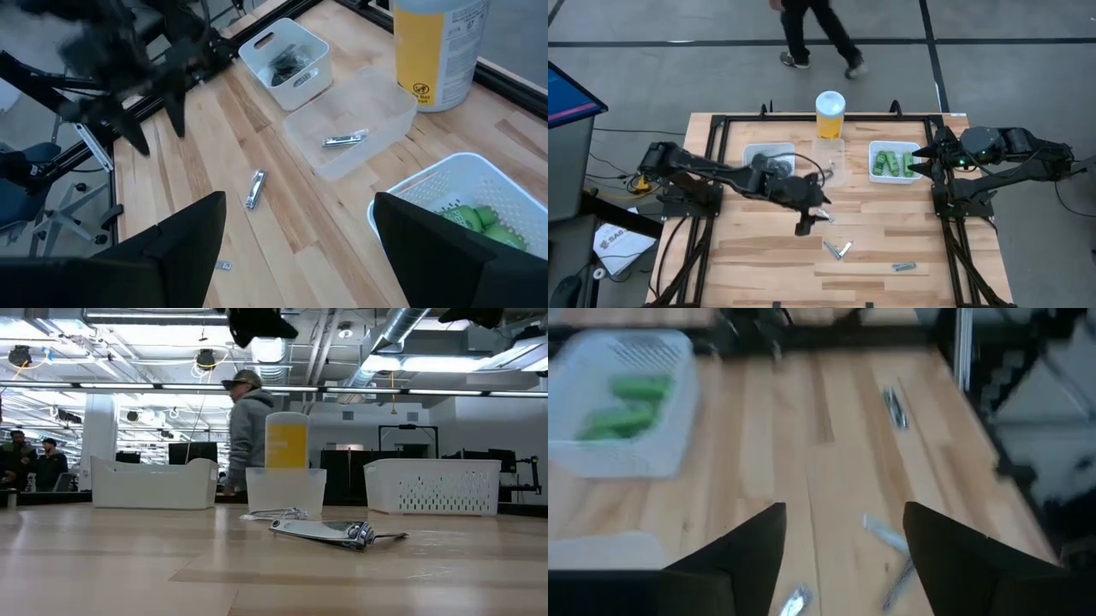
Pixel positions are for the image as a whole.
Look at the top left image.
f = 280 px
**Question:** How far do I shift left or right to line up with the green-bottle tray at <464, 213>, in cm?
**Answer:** right 22.1 centimeters

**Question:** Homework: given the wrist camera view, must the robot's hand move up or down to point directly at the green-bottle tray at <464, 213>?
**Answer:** down

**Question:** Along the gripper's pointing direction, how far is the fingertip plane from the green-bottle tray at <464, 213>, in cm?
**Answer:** 19.3 centimeters

